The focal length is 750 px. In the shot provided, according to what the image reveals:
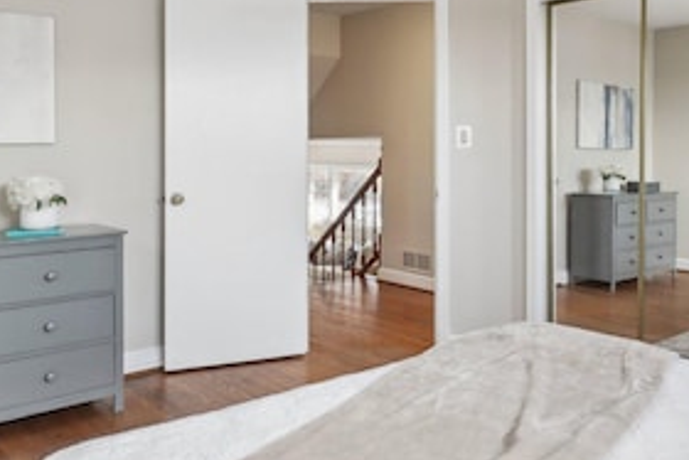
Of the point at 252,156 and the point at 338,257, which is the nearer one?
the point at 252,156

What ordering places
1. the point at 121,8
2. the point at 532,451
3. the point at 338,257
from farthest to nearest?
the point at 338,257
the point at 121,8
the point at 532,451

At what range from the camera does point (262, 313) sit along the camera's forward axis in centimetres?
431

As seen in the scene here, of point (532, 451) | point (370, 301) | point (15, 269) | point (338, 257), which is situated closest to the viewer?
point (532, 451)

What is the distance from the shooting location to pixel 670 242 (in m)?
3.73

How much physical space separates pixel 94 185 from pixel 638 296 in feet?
9.48

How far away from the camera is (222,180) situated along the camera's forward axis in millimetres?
4144

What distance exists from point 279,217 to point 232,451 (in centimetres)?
281

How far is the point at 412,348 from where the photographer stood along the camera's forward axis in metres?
4.57

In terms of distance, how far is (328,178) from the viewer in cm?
786

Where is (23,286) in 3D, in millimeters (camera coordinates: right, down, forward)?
(-1339, 226, 3297)

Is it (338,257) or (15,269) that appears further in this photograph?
(338,257)

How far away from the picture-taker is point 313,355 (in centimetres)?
446

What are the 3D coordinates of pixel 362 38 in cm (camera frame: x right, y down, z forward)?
(18, -177, 673)

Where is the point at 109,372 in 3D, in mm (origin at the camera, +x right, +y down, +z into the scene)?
(-1051, 634, 3549)

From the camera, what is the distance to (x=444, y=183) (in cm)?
429

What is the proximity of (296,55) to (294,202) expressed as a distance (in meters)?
0.84

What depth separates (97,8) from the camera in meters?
3.87

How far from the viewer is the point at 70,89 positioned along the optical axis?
151 inches

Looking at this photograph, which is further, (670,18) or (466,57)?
(466,57)

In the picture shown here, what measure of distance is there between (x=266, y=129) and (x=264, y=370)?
133 centimetres

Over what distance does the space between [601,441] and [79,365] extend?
2.60m

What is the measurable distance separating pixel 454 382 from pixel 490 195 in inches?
101
